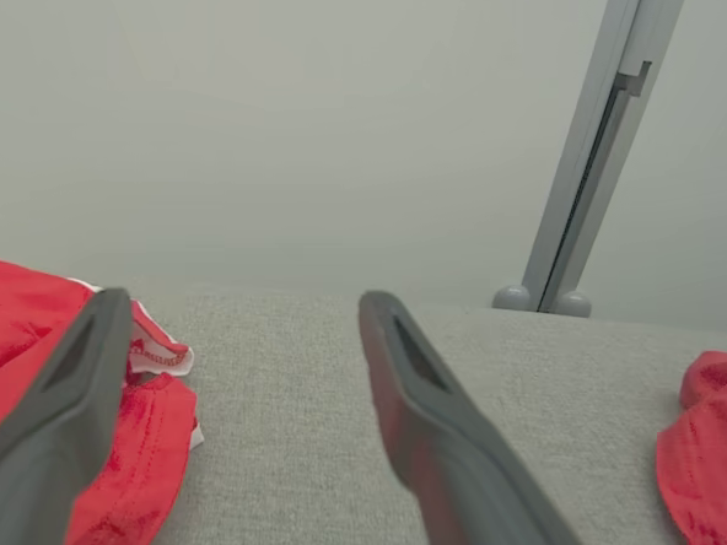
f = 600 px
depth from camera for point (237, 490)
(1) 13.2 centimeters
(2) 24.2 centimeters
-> 2
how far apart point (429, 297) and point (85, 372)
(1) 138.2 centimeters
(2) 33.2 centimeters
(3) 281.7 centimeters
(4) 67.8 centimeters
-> 4
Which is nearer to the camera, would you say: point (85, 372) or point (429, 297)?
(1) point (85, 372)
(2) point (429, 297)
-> 1
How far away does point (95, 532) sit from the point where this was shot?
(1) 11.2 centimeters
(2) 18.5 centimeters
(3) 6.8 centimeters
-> 2
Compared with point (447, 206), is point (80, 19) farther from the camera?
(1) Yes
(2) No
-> 2
